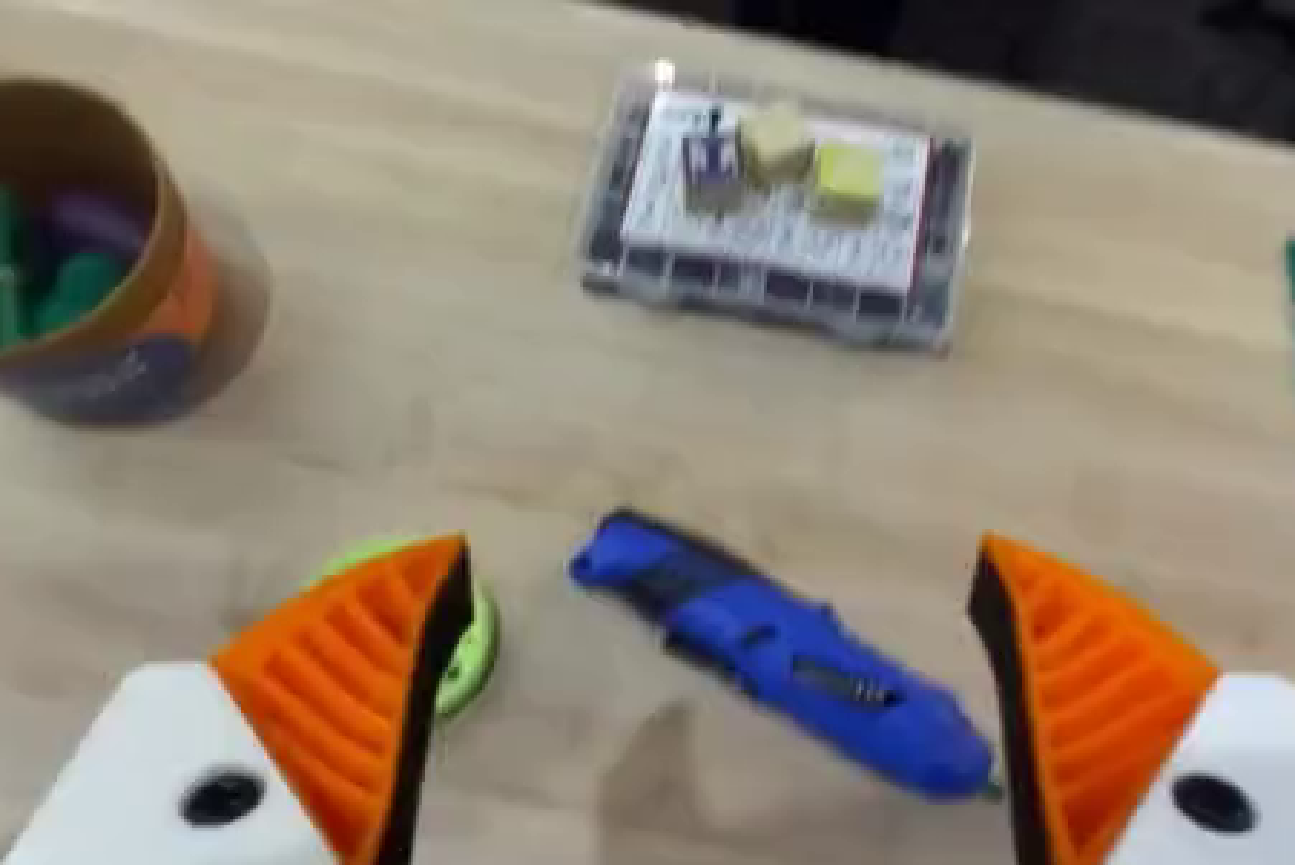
<question>Judging by the image, how wide do you think the blue utility knife is? Roughly is fine.</question>
<answer>5 centimeters</answer>
<question>Length of the blue utility knife? Roughly is fine.</question>
<answer>20 centimeters</answer>
<question>From this vantage point, how far off is the blue utility knife? Roughly is fine.</question>
<answer>45 centimeters</answer>
